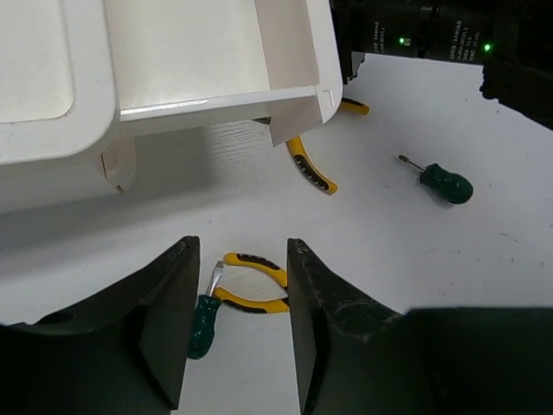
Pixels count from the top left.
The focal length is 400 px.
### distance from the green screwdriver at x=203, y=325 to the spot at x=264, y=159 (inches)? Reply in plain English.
About 7.2 inches, straight-line.

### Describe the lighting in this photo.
The lighting is somewhat dim and uneven, with a soft shadow under the white container.

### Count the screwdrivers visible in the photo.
There are two screwdrivers.

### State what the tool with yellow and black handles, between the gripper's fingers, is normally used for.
It looks like a pair of pliers or cutters, which is normally used for gripping or cutting things such as wire.

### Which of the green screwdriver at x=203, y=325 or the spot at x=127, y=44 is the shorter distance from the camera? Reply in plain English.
the spot at x=127, y=44

